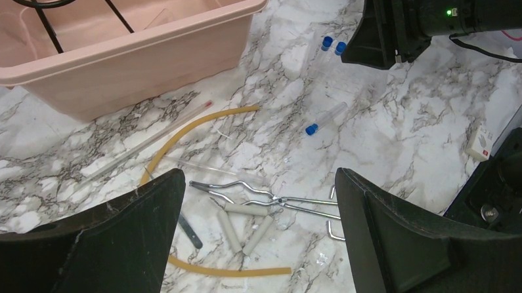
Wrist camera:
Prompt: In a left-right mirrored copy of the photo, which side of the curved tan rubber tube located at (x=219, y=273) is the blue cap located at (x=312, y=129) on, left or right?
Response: left

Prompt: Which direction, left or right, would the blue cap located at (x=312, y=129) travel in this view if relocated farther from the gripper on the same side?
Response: right

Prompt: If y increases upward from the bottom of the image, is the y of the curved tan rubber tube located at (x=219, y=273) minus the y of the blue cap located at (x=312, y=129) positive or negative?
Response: negative

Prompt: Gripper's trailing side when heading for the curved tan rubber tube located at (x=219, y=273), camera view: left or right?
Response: right

